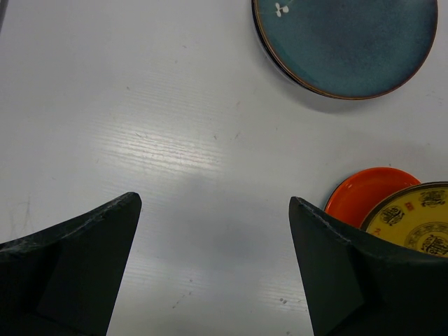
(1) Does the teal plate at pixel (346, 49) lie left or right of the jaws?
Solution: Right
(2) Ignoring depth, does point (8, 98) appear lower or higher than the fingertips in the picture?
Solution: Higher
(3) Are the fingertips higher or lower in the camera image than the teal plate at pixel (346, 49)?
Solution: Lower
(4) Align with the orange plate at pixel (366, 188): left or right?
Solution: Right
